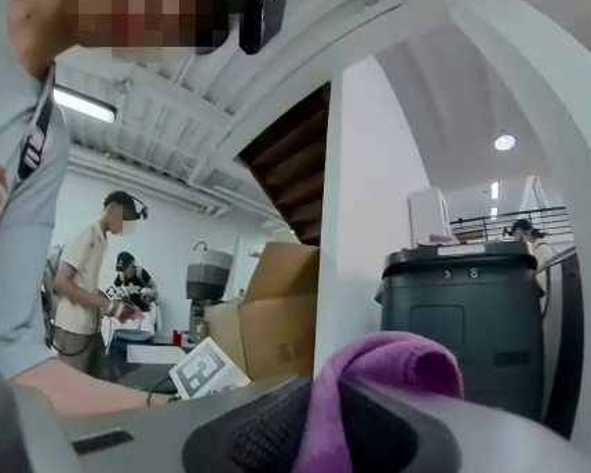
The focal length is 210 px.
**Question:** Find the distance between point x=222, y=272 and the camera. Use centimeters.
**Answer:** 173.3 cm

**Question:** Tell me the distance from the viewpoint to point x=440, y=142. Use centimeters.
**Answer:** 346.7 cm

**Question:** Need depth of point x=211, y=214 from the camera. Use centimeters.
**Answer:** 351.3 cm

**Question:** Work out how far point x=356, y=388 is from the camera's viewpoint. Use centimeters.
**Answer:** 7.9 cm

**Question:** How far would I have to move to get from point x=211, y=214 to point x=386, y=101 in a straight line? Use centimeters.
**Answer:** 300.9 cm

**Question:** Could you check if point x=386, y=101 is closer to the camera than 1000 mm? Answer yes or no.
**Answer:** no

